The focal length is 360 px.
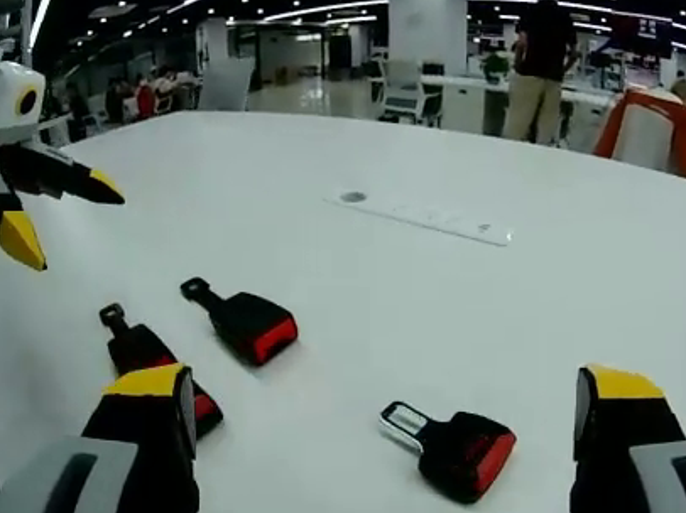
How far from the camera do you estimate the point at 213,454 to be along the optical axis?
0.689 feet

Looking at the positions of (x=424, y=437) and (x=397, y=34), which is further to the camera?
(x=397, y=34)

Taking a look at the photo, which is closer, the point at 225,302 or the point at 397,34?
the point at 225,302

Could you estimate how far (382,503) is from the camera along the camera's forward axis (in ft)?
0.589

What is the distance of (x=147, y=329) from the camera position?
279 millimetres

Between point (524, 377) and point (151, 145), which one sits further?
point (151, 145)

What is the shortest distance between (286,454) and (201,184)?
608 mm

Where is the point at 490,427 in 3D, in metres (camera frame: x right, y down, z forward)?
(0.089, 0.110, 0.193)

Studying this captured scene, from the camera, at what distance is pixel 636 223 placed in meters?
0.461

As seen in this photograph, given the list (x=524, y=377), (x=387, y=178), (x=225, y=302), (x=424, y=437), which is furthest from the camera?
(x=387, y=178)

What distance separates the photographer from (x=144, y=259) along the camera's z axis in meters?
0.443

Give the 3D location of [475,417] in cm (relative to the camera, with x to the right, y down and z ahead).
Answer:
(8.3, 10.7, 20.4)

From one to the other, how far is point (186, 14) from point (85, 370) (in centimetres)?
737.7

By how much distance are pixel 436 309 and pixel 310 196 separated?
1.118 feet

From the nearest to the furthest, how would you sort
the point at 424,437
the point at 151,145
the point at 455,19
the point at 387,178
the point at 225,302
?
1. the point at 424,437
2. the point at 225,302
3. the point at 387,178
4. the point at 151,145
5. the point at 455,19

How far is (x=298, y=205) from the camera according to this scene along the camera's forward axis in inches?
22.75

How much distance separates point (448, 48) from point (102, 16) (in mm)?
6007

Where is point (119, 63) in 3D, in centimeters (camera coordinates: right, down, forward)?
(-423.3, -337.3, 492.4)

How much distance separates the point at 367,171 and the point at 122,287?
510 millimetres

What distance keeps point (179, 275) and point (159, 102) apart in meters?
5.257

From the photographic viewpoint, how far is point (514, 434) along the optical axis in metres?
0.190

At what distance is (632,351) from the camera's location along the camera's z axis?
0.246m

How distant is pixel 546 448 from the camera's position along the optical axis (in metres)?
0.193
